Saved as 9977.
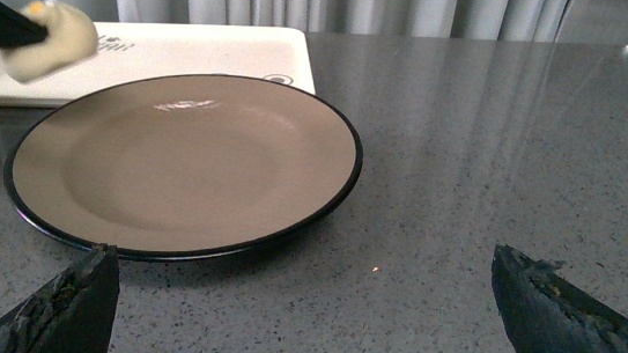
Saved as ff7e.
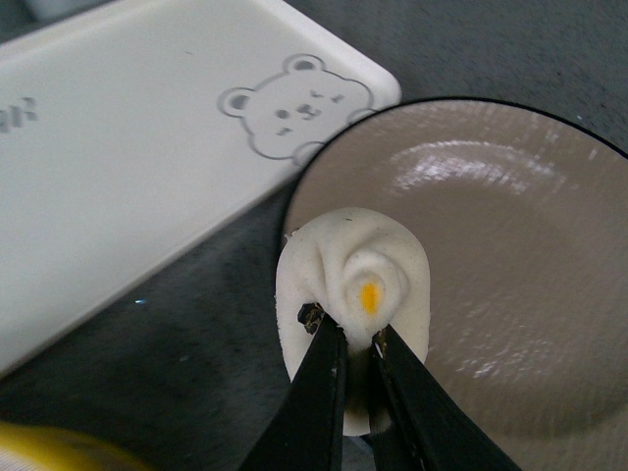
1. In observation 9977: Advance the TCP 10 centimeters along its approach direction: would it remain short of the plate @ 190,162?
Yes.
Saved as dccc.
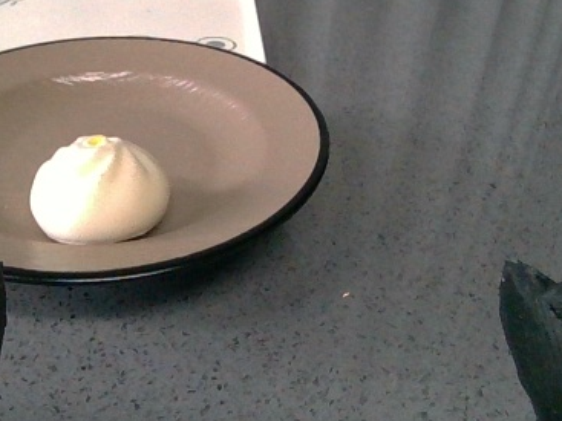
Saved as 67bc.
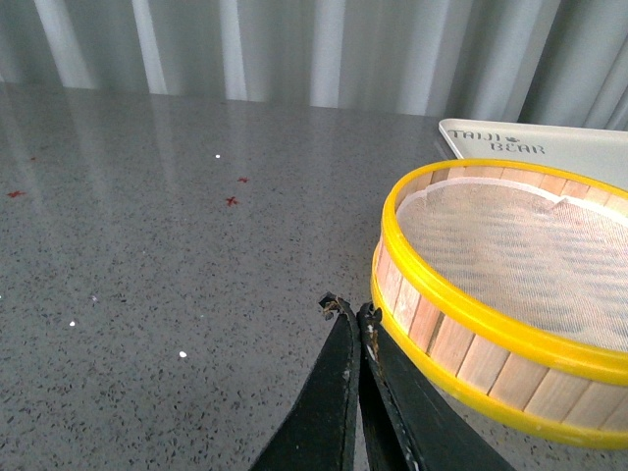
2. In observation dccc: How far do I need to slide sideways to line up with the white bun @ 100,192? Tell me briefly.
Should be 4.3 centimeters to the left.
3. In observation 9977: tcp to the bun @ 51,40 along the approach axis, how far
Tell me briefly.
Close to 20.6 centimeters.
